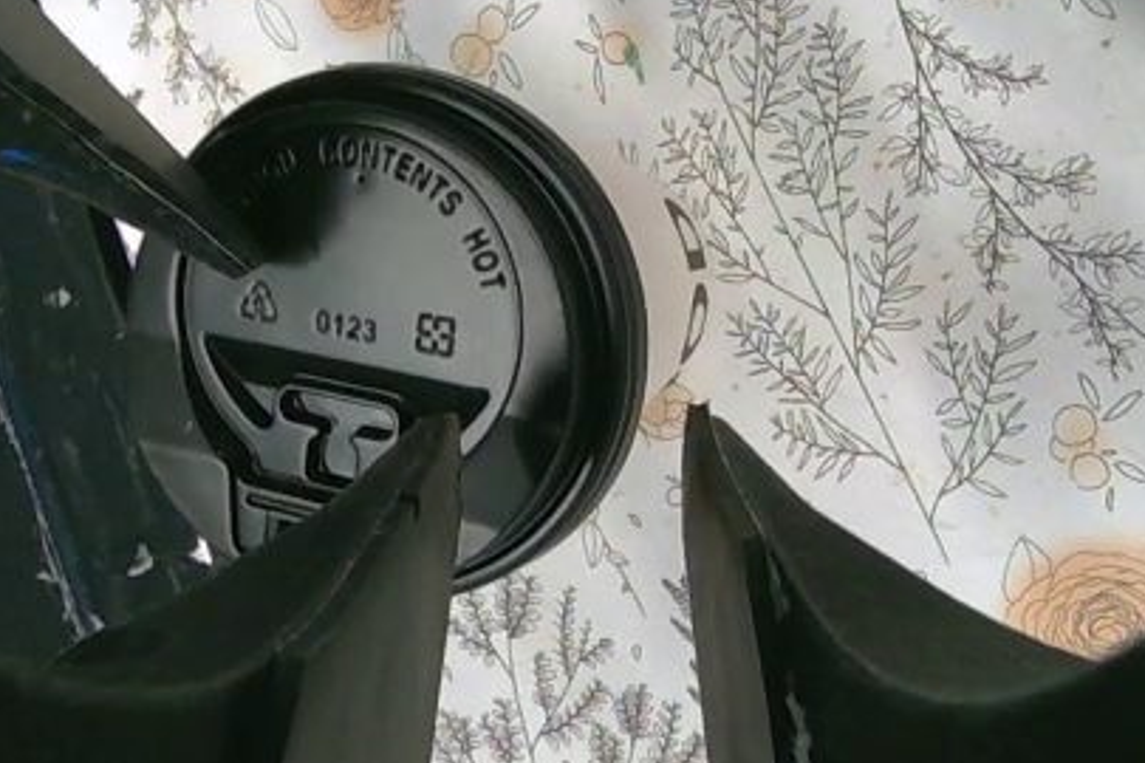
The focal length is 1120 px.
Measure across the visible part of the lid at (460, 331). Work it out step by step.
Real span ≈ 8.6 cm
Opposite edges: (137, 281), (643, 360)
Span in the image = √((643 − 137)² + (360 − 281)²) = 512 px
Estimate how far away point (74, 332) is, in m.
0.372
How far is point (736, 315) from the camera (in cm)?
27.5
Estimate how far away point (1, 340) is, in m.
0.385
